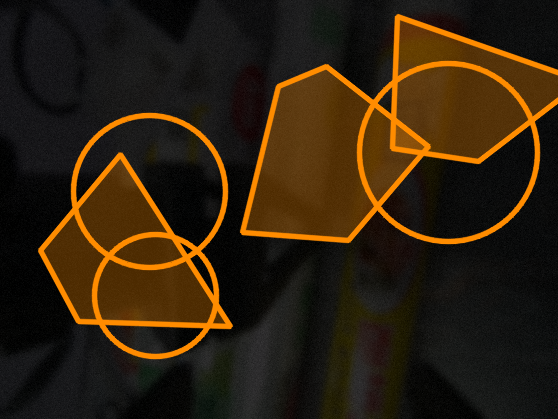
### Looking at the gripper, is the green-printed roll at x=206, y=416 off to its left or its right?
left

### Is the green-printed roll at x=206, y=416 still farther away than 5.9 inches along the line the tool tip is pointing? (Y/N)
N

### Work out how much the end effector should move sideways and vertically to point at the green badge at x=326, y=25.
1 inch right, 4 inches up

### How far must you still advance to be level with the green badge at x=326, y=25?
approximately 5 inches

